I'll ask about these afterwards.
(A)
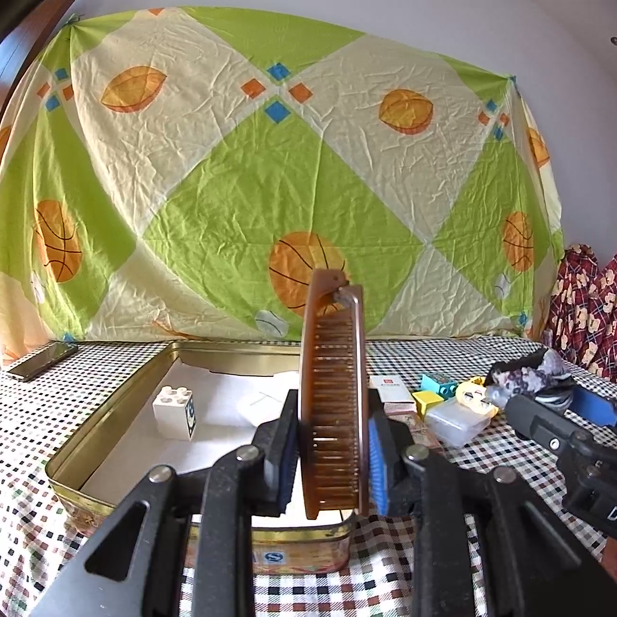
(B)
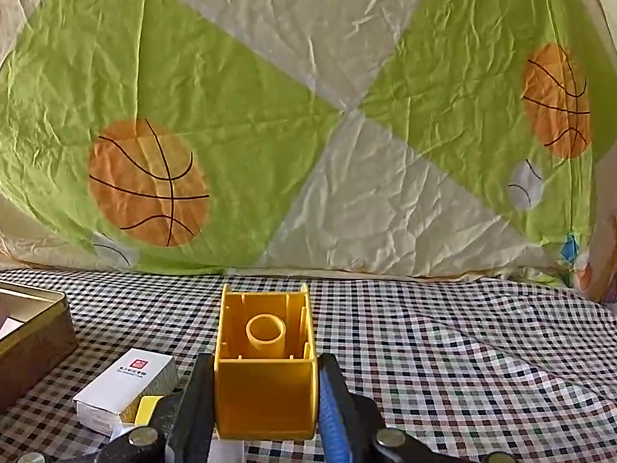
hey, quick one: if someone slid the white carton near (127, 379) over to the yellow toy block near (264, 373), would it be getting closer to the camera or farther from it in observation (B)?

closer

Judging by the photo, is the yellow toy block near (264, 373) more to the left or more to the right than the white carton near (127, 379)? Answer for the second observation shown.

right

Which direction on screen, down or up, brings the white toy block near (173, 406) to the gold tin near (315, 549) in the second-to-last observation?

down

